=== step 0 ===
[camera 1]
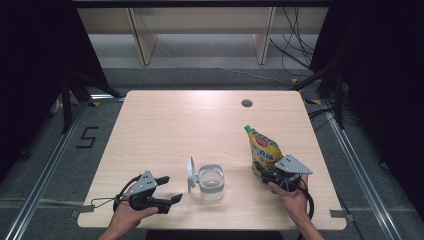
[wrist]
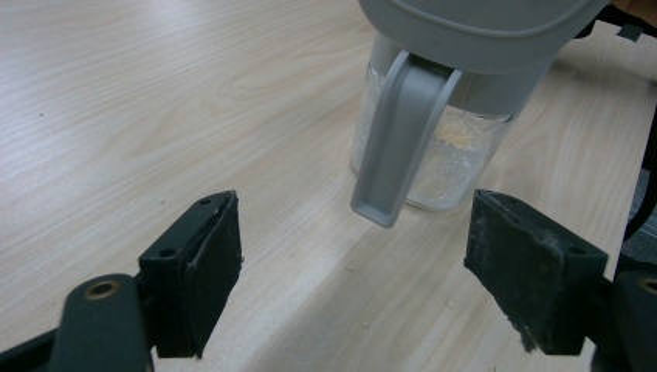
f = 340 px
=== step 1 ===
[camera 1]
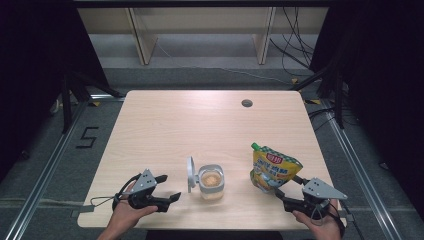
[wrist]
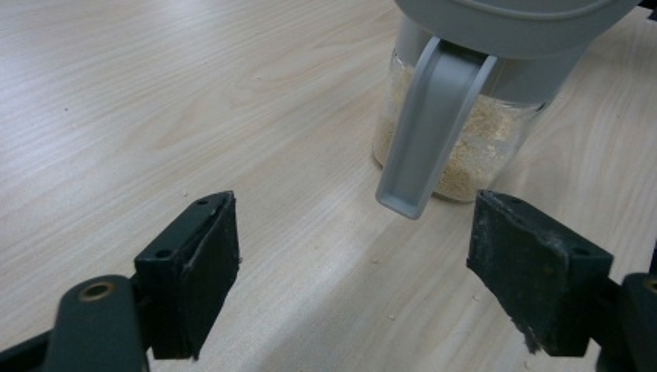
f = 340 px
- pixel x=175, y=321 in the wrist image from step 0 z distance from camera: 0.067 m
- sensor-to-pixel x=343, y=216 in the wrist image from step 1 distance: 0.176 m
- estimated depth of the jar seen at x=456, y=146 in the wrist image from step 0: 0.153 m
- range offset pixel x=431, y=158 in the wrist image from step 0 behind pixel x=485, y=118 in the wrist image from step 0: 0.021 m
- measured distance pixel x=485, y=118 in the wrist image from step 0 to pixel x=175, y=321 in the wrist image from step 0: 0.132 m
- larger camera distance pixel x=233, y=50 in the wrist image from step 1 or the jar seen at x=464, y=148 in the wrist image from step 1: pixel x=233, y=50 in the wrist image from step 1
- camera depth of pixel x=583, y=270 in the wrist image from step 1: 0.063 m
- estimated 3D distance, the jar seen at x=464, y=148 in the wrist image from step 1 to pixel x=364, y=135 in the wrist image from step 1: 0.075 m
